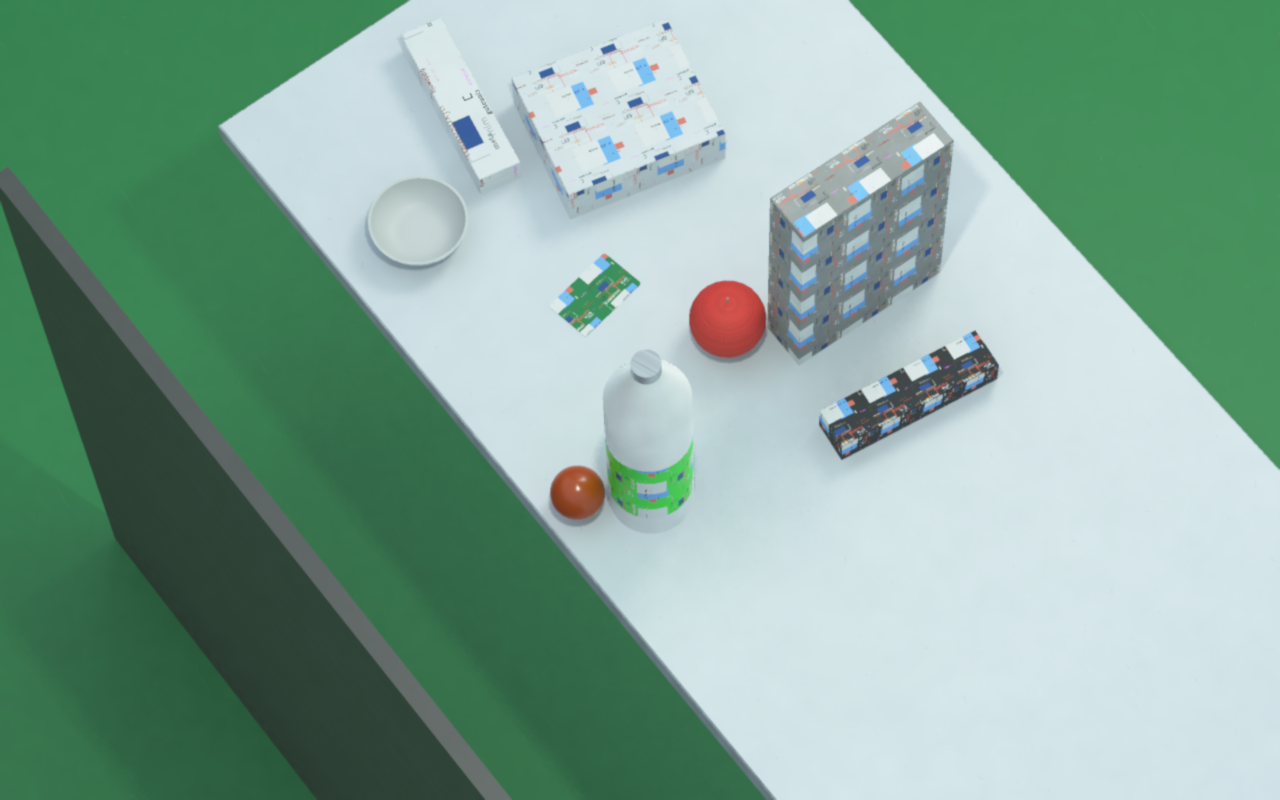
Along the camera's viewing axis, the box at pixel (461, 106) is 4.38 meters out.
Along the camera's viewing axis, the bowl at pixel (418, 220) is 4.36 meters out.
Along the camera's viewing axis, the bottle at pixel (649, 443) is 4.00 meters out.
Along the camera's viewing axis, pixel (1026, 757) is 4.09 meters out.
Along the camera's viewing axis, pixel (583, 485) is 4.17 meters out.
